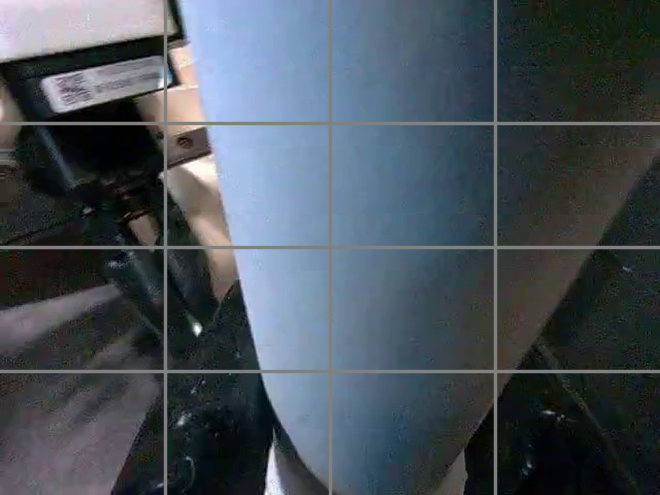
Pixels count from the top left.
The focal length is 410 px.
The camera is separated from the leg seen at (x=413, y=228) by 1.7 inches.
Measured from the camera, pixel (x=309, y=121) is 1.6 inches away.
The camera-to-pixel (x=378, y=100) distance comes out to 1.4 inches.
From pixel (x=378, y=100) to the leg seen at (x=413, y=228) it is 0.5 inches.
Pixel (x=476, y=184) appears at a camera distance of 1.6 inches.
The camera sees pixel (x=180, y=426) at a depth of 2.4 inches.
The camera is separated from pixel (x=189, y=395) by 2.6 inches.
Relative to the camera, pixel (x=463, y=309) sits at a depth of 2.0 inches.
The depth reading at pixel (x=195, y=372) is 2.7 inches.
